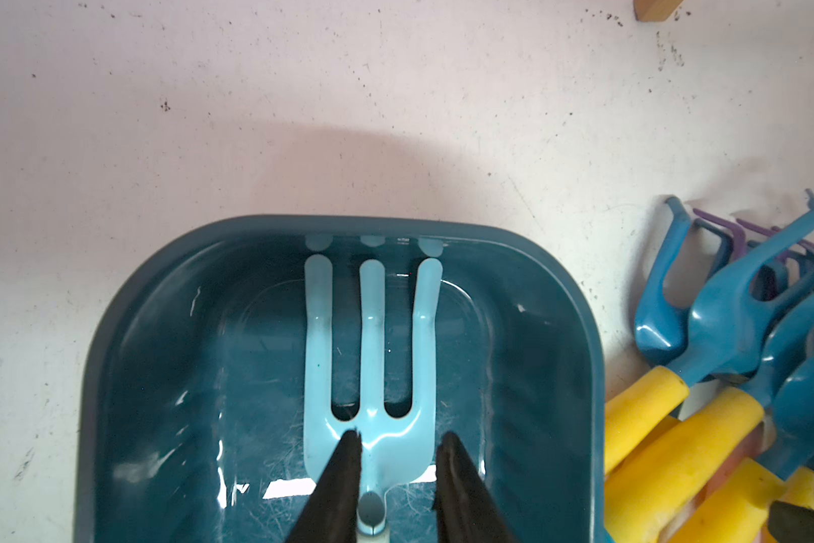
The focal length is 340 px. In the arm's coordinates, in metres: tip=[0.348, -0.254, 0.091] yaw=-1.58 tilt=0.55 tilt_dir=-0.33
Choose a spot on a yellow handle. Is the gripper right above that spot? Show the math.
Yellow handle: pixel (635, 410)
Going straight down, the gripper lands at: (370, 379)
Offset right in the image: about 0.133 m
Offset up in the image: about -0.019 m
Image right, in the arm's axes = (cos(yaw), sin(yaw)) = (cos(-1.58), sin(-1.58)) = (-0.009, -1.000)
Image up, in the arm's axes = (-sin(yaw), cos(yaw)) = (1.000, -0.009)
Move = offset right * image right + offset up * image up = 0.133 * (-0.009, -1.000) + (-0.019) * (1.000, -0.009) = (-0.020, -0.133) m
New position = tip + move = (0.348, -0.254) + (-0.020, -0.133) = (0.328, -0.387) m
Length of the move = sqrt((-0.020)^2 + (-0.133)^2) = 0.134 m
Lined up (within 0.02 m)? 0.134 >= 0.02, so no
